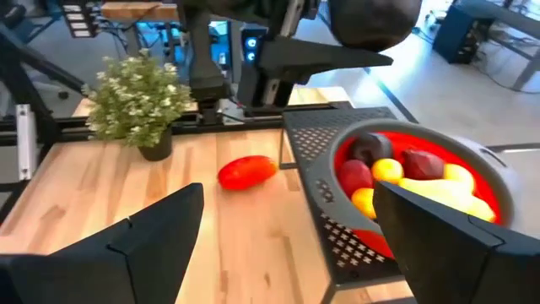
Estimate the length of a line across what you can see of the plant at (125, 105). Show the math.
Actual size ≈ 16.4 cm
Endpoints: (98, 138), (159, 66)
Size in pixels = sqrt((159 - 98)^2 + (138 - 66)^2) = 94 px
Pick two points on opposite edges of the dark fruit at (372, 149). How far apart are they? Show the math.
Actual size ≈ 4.9 cm
Endpoints: (352, 142), (392, 156)
Size in pixels = sqrt((392 - 352)^2 + (156 - 142)^2) = 42 px
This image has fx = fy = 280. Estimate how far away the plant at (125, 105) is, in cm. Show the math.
Depth = focal length * actual size / size in pixels = 280 * 16.4 / 94 = 48.9 cm
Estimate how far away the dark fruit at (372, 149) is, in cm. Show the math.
Depth = focal length * actual size / size in pixels = 280 * 4.9 / 42 = 32.7 cm
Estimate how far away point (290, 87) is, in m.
0.241
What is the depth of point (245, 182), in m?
0.529
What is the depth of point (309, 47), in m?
0.183
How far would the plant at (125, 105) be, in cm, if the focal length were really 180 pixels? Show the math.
Depth = focal length * actual size / size in pixels = 180 * 16.4 / 94 = 31.4 cm
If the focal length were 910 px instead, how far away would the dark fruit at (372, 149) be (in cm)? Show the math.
Depth = focal length * actual size / size in pixels = 910 * 4.9 / 42 = 106.2 cm
